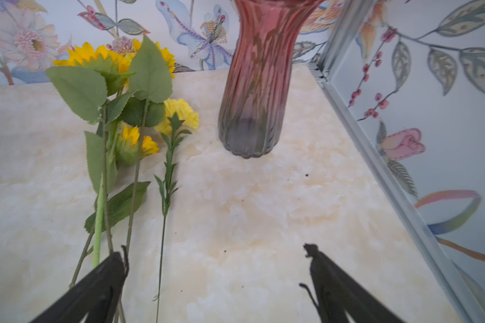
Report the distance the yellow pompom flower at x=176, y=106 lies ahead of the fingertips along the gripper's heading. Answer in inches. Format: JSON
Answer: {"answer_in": 10.0}
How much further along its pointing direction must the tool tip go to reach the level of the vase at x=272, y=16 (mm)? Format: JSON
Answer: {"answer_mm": 137}
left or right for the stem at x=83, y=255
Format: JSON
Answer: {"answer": "left"}
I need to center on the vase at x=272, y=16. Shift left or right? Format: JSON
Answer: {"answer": "right"}
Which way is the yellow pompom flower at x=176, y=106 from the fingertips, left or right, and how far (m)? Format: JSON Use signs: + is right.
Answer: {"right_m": -0.069}
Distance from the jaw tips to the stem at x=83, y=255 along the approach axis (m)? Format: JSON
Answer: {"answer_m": 0.092}
